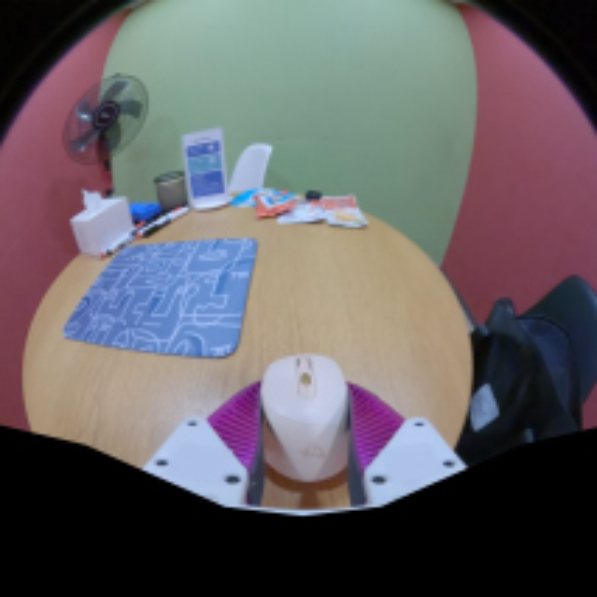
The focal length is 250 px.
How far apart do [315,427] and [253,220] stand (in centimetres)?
45.8

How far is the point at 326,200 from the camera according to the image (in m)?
0.56

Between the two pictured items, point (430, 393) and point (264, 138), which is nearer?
point (430, 393)

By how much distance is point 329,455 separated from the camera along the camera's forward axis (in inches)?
4.96

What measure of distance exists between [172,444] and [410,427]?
105mm

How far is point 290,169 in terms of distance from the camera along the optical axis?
3.941ft

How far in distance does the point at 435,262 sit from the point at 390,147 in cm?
90.5

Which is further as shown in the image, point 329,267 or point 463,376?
point 329,267

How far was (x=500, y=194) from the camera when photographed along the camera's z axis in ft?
2.92

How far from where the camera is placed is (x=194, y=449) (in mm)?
78

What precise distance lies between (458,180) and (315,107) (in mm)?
979

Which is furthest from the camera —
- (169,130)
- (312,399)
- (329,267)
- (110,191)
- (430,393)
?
(169,130)

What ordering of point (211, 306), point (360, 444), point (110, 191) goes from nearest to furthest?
point (360, 444) → point (211, 306) → point (110, 191)

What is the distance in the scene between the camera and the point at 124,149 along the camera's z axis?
3.237 feet

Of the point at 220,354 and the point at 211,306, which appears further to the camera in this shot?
the point at 211,306

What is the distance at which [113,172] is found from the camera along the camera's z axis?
1.07 metres

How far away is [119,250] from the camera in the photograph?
40.7 cm

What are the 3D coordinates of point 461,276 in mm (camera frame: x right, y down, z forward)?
(1080, -145, 1369)

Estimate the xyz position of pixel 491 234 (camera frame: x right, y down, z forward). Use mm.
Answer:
(1100, -362, 1029)

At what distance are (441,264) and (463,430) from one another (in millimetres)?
1547

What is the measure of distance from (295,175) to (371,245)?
0.99 meters

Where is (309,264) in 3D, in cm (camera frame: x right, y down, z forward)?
(1.7, -5.1, 37.1)

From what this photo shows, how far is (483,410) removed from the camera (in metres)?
0.31
